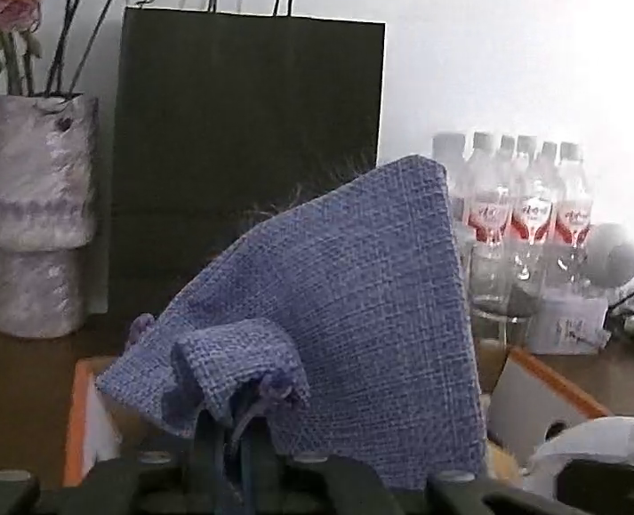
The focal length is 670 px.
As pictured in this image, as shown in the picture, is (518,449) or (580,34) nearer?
(518,449)

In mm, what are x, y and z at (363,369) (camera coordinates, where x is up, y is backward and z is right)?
(-25, -149, 11)

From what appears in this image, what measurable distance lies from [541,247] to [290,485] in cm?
71.7

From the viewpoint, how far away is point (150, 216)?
61.2 centimetres

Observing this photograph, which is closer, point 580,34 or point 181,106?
point 181,106

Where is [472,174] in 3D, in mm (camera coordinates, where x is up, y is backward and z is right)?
(96, -757, 182)

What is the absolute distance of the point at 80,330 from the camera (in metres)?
0.653

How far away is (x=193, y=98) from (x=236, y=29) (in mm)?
78

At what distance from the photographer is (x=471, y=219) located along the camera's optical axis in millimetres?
735

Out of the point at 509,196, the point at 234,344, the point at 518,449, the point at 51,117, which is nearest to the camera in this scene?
the point at 234,344

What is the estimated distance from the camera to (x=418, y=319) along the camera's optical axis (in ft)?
0.486

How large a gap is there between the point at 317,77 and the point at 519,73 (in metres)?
0.296

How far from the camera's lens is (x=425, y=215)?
0.152 m

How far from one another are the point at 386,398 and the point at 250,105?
0.501 meters

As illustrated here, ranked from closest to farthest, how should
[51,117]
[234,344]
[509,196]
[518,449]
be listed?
[234,344] < [518,449] < [51,117] < [509,196]

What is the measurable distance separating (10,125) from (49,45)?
110 millimetres

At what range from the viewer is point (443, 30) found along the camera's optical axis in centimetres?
73.5

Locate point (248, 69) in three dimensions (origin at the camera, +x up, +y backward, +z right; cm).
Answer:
(17.7, -60.6, -6.2)

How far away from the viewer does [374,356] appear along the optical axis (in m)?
0.149

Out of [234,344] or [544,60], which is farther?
[544,60]

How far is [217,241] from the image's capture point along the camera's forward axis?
0.630 meters

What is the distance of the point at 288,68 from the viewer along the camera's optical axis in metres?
0.610

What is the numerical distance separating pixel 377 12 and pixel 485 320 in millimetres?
359
